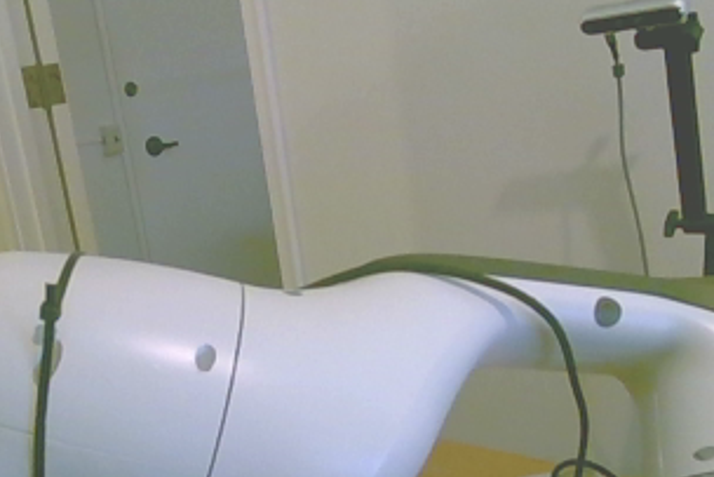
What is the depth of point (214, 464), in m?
0.325
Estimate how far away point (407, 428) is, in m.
0.343
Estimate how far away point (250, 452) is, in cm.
31.6
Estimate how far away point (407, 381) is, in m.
0.351
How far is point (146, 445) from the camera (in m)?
0.310
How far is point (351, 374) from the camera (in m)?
0.338
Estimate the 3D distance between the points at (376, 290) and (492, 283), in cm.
5.9
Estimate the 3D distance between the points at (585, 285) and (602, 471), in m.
0.150
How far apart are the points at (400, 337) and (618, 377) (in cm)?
16.6
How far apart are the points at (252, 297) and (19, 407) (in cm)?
9.1
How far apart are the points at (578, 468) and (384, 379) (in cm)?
23.7
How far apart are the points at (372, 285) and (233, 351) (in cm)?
7.9
